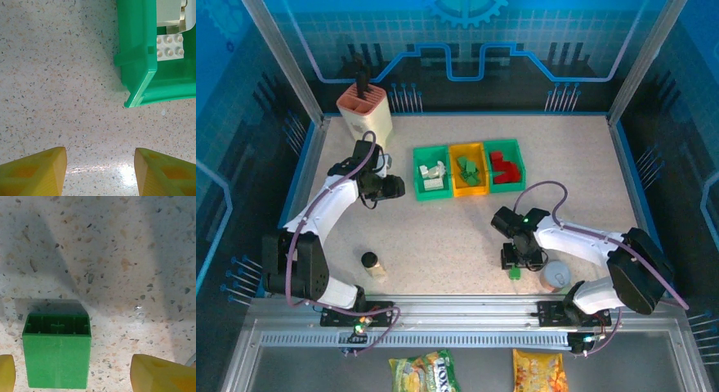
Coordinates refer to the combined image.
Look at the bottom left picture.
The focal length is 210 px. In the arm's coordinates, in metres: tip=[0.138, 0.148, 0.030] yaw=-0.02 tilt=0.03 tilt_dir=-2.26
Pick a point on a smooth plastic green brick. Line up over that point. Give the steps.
Smooth plastic green brick: pixel (57, 357)
Where the gripper would land: (73, 353)
Offset right in the image ≈ -0.008 m
Offset up in the image ≈ -0.003 m
Image right, in the arm's axes = (cos(yaw), sin(yaw)) = (cos(-0.02), sin(-0.02)) = (1.000, -0.020)
Image up, in the arm's axes = (-sin(yaw), cos(yaw)) = (0.020, 1.000)
Move = offset right * image right + offset up * image up = -0.008 * (1.000, -0.020) + (-0.003) * (0.020, 1.000) = (-0.008, -0.003) m
New position = tip + move = (0.138, 0.148) + (-0.008, -0.003) = (0.130, 0.145) m
Length of the move = sqrt((-0.008)^2 + (-0.003)^2) = 0.009 m
Lined up before the move (within 0.02 m)? 0.009 < 0.02, so yes
